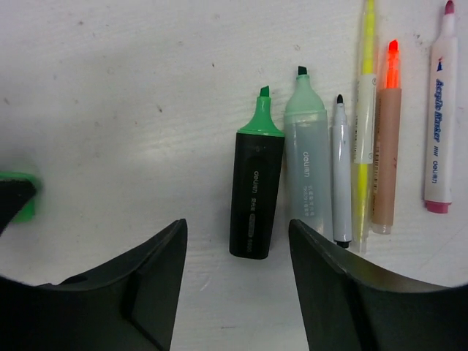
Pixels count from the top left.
<question>The yellow highlighter at <363, 157>, left or right of the fingertips, and how much (inches)?</question>
<answer>2.8 right</answer>
<question>how far is the orange highlighter at <389, 96> off the gripper centerline, left or right (inches)?</question>
<answer>3.3 right</answer>
<question>What distance is the slim white pen at <341, 146> from the robot's fingertips (inches)?</question>
<answer>2.7</answer>
<question>The orange highlighter at <389, 96> — depth (inches)?</question>
<answer>6.1</answer>
